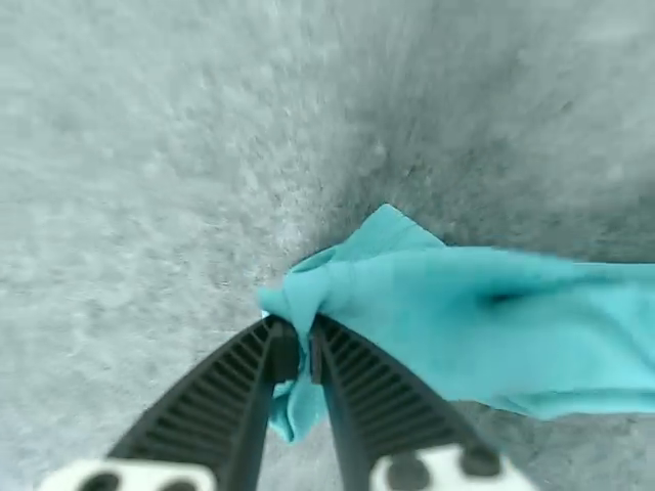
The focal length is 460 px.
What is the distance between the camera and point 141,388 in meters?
0.250

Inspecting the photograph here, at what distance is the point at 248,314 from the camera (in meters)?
0.244

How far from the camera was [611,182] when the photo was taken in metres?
0.233

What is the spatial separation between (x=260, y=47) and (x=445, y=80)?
9.1 centimetres

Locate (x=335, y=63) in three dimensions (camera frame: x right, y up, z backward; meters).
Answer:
(0.004, 0.089, -0.226)

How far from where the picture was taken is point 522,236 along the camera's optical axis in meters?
0.237

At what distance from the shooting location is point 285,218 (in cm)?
23.8

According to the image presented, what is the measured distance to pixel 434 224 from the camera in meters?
0.236

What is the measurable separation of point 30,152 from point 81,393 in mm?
129

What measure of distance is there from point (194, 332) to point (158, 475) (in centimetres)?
18.0

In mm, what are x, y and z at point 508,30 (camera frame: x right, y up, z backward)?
(87, 104, -223)

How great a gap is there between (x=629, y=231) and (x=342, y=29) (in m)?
0.176

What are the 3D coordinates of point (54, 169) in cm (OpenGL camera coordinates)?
(-13.8, 4.0, -23.6)

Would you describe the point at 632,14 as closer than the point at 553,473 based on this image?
Yes

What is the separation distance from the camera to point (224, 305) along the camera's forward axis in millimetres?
243

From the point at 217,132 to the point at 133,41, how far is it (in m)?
0.058

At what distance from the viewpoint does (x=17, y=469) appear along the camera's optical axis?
0.840ft

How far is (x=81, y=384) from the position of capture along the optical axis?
250mm

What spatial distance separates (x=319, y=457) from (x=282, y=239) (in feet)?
0.395
